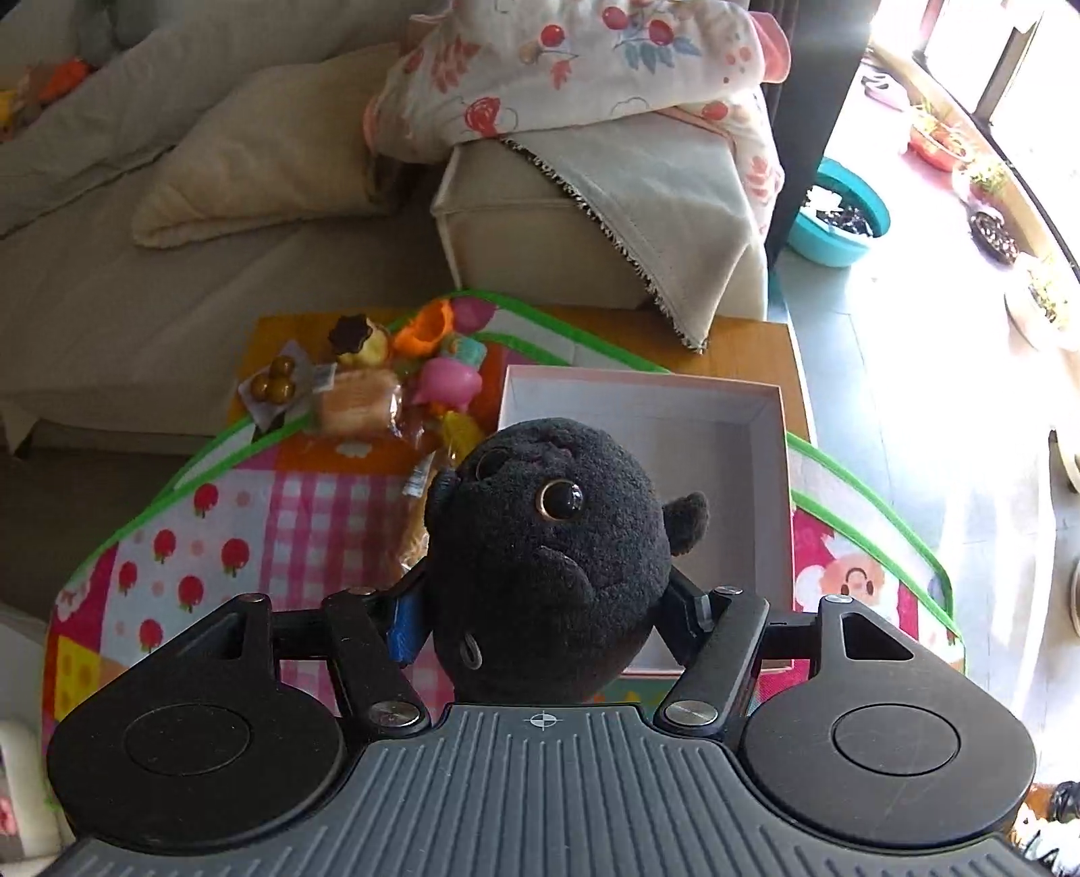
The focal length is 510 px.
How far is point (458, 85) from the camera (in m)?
0.35
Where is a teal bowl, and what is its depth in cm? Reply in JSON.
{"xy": [838, 216], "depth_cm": 111.6}
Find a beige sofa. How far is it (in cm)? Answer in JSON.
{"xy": [225, 303], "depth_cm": 55.9}
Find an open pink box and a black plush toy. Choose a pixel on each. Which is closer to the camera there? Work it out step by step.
Open pink box: pixel (716, 473), depth ~ 38.1 cm
Black plush toy: pixel (551, 560), depth ~ 10.4 cm
Comparison: 10.4 < 38.1
Closer to the camera: black plush toy
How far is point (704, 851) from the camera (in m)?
0.04
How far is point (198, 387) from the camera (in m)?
0.57
